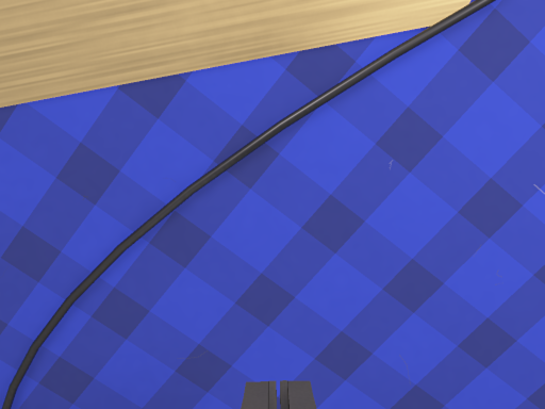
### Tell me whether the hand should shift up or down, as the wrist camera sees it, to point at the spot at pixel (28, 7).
up

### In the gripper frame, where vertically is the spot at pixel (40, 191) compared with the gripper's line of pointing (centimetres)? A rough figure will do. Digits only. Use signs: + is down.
-4

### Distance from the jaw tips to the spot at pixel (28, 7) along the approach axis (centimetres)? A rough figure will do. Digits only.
8

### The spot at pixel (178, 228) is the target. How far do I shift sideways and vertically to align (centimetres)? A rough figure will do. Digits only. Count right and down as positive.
-4, -2

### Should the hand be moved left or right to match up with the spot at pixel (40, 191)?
left

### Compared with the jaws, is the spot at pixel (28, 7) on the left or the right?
left

